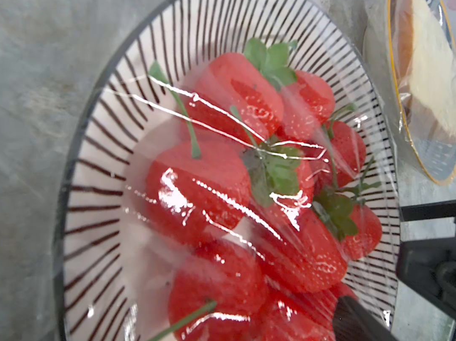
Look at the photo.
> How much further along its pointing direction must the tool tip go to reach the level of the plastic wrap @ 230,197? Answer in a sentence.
Moving straight along its axis, the tool tip reaches the level of the plastic wrap @ 230,197 after 1.5 cm.
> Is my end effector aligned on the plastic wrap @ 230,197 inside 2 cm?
no
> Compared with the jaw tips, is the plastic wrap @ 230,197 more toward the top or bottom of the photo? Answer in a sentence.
The plastic wrap @ 230,197 is nearer the top of the photo than the jaw tips.
